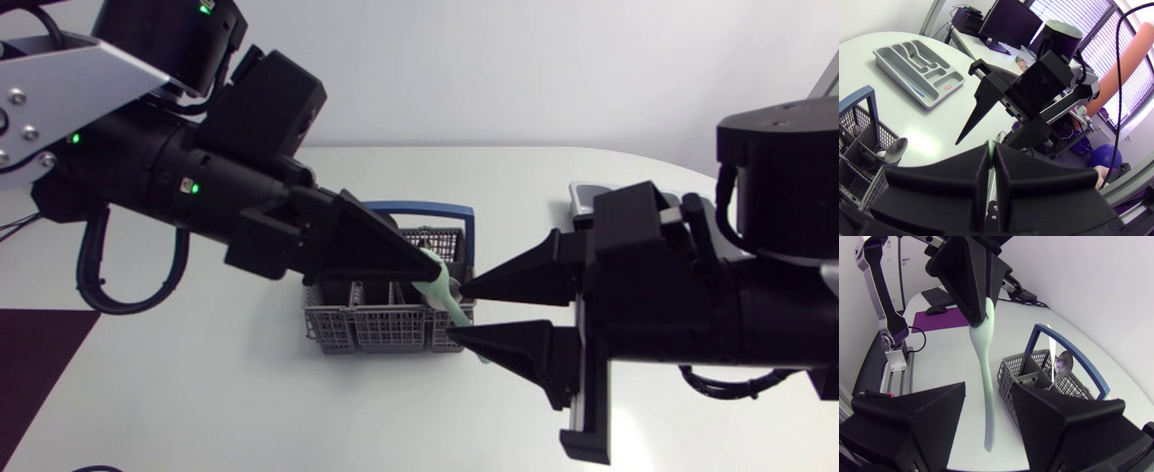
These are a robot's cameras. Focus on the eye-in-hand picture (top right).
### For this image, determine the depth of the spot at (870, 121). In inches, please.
8.8 inches.

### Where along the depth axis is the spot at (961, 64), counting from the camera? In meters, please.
0.797 meters.

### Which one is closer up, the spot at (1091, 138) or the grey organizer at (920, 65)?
The grey organizer at (920, 65).

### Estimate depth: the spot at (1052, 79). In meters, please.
0.146 meters.

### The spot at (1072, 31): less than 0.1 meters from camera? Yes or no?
No.

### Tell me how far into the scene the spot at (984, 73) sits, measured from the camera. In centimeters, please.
18.8 centimeters.

